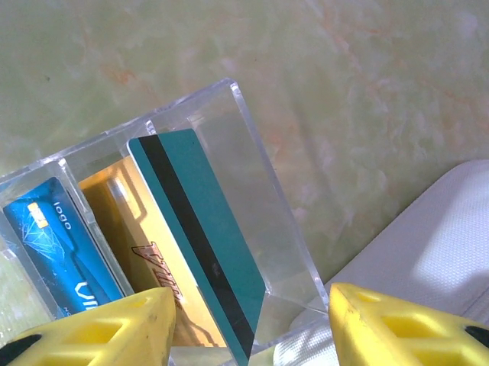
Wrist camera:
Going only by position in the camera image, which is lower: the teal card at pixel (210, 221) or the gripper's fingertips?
the gripper's fingertips
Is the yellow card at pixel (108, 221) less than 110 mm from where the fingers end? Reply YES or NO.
YES
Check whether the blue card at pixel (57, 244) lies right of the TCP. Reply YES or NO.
NO
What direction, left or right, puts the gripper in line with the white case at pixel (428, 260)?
right
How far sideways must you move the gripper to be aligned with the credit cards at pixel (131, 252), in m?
left 0.049 m
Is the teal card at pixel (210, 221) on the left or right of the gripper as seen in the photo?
left
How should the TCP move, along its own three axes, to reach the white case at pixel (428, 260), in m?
right 0.093 m, then down 0.028 m, then forward 0.053 m
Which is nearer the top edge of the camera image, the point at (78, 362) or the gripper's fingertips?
the gripper's fingertips
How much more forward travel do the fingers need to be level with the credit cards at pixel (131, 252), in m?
0.030 m
